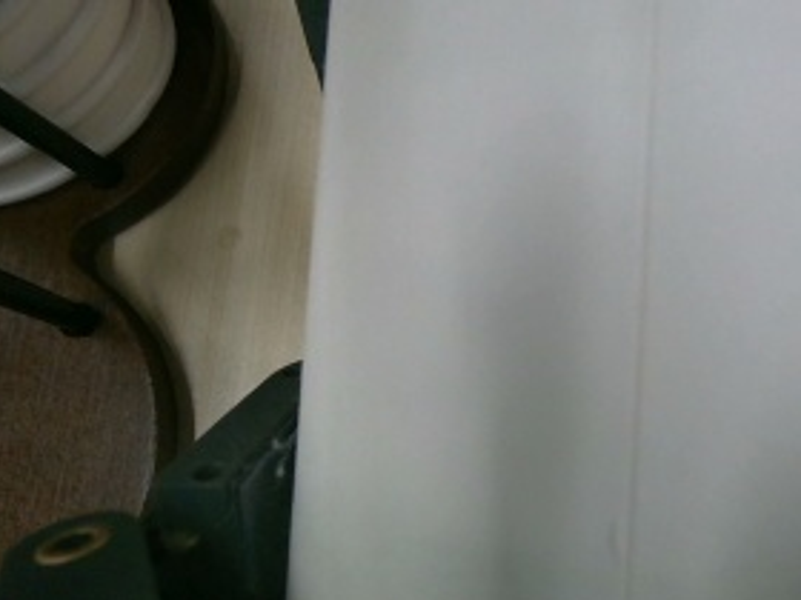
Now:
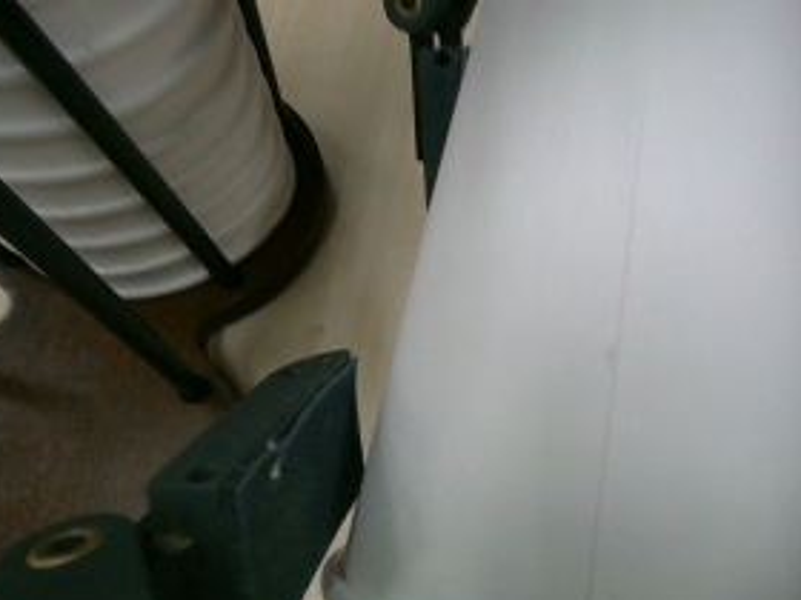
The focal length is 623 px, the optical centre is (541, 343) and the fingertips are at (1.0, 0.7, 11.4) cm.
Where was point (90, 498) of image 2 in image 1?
out of view
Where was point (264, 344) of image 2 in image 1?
[167, 255]
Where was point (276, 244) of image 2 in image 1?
[160, 125]
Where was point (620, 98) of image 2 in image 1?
out of view
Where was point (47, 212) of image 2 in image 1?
out of view
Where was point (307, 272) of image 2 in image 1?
[211, 161]
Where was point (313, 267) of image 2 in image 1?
[217, 153]
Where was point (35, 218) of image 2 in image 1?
out of view
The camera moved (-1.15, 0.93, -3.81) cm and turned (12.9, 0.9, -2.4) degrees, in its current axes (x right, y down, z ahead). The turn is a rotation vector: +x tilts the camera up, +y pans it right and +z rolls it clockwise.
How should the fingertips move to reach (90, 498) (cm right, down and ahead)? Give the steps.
Same point in image 1: out of view, so can't triangulate
Depth by eye ≈ 16.5 cm
Right of the camera ≈ -12.1 cm
Down from the camera ≈ 4.2 cm
Offset = (right, down, depth) − fingertips = (-12.1, 4.2, 16.5) − (1.0, 0.7, 11.4) = (-13.1, 3.5, 5.1) cm
Would closing now pinch that exact spot? no
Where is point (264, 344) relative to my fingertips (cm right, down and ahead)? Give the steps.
Same point in image 1: (167, 255)
Lens distortion: small
Corrected for the turn = (167, 255) rotated by (-12.9, -0.9, 2.4) degrees = (158, 380)
Shift in x = 158 − 264 = -106 px
Pixels from centre = 158 − 541 = -383 px
Depth = (focal length × move right − pixels from centre × move ahead) / shift = (623 × (-1.15) − (-383) × (-3.81)) / (-106) = (-716.45 − 1459.23) / (-106) = -2175.68 / (-106) = 20.5 cm
Right of the camera = (x − centre x) × depth / focal length = (264 − 541) × 20.5 / 623 = -9.1 cm
Down from the camera = (y − centre y) × depth / focal length = (344 − 343) × 20.5 / 623 = 0.0 cm
Offset = (right, down, depth) − fingertips = (-9.1, 0.0, 20.5) − (1.0, 0.7, 11.4) = (-10.1, -0.7, 9.1) cm
Would closing now pinch that exact spot? no
